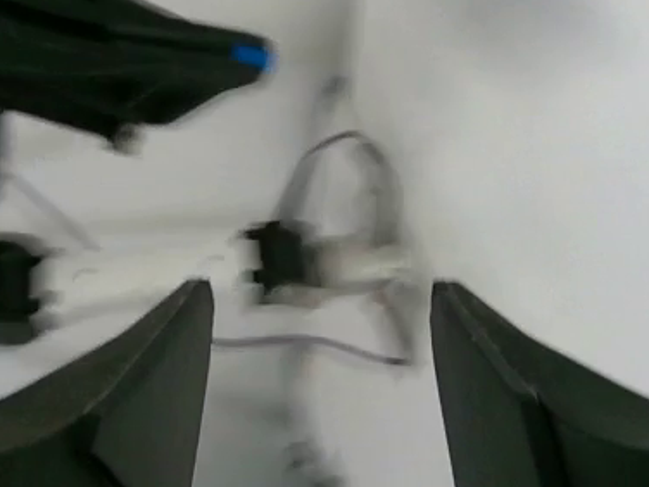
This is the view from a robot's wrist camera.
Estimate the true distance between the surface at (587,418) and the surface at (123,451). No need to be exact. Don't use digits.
five centimetres
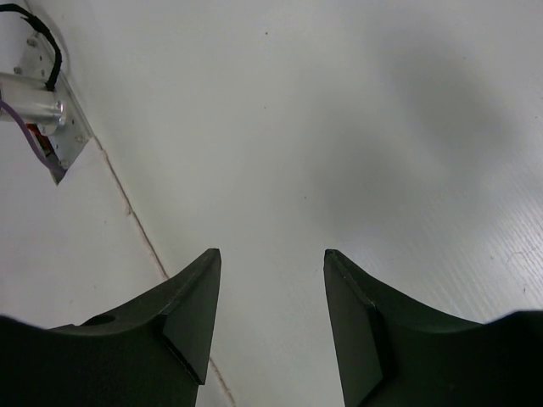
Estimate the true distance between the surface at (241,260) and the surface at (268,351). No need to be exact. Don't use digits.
eleven centimetres
